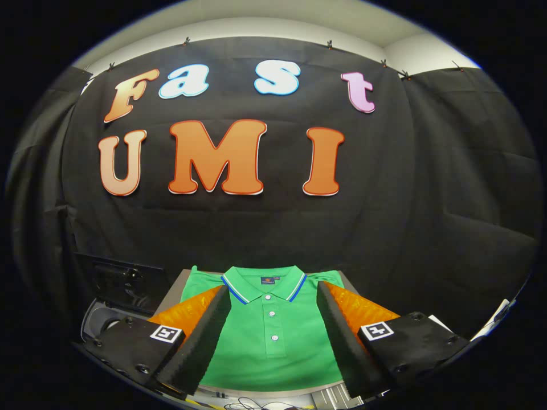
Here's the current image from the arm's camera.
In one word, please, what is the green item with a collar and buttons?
Shirt
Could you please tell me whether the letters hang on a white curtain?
No, the curtain is black.
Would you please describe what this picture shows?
A fisheye view shows a two-fingered gripper above a green polo shirt laid out flat, with colourful letters spelling "Fast UMI" on a black cloth backdrop behind it.
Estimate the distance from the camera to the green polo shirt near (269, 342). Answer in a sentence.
The depth is 0.205 meters.
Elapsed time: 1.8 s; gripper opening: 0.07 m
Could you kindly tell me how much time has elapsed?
1.8 s
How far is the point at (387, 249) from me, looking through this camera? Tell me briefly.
Looks like 0.864 meters.
